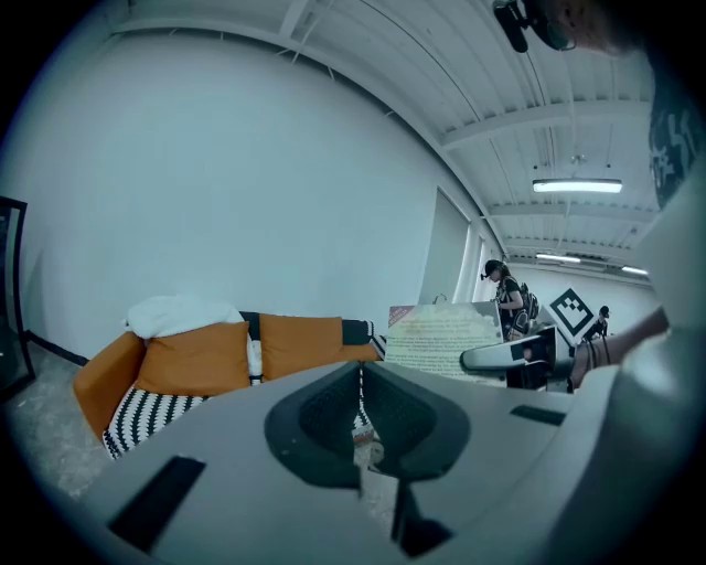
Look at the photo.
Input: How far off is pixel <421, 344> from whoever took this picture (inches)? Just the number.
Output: 9.3
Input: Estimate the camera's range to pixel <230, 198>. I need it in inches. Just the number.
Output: 30.9
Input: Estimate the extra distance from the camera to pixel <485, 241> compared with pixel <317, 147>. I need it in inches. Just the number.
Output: 85.5
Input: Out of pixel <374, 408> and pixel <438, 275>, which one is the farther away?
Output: pixel <438, 275>
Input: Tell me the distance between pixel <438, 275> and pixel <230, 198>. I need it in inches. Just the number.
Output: 94.7
